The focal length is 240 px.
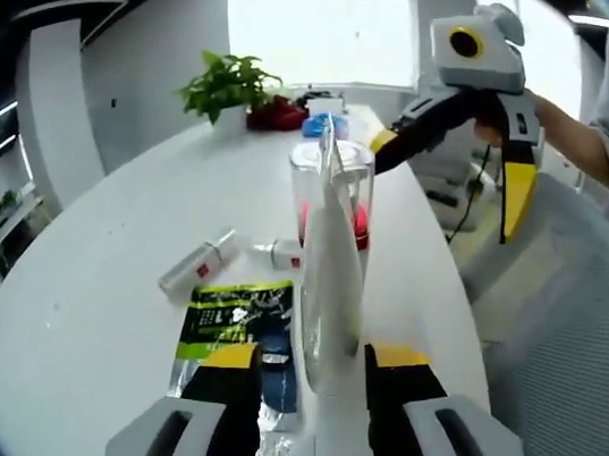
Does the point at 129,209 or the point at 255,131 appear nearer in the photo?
the point at 129,209

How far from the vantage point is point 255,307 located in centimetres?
23.2

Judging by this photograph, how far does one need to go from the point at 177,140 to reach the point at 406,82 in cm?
191.8

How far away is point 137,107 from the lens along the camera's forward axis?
197.6 cm

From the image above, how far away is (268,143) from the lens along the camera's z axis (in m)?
0.75

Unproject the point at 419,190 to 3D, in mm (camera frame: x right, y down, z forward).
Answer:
(221, -76, 425)

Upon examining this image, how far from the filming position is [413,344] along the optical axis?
187mm

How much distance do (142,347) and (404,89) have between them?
2334 millimetres

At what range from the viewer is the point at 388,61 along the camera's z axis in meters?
1.67

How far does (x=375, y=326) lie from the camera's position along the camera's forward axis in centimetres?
20.9

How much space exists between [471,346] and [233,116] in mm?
924

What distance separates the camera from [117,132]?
6.962ft

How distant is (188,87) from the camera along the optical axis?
2.417ft

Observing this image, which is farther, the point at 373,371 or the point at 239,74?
the point at 239,74

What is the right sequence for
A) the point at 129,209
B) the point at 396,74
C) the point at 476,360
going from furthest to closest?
the point at 396,74 > the point at 129,209 > the point at 476,360

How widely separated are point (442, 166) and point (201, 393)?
1.47m

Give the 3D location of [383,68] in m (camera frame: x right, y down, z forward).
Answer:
(0.696, -1.436, 1.718)
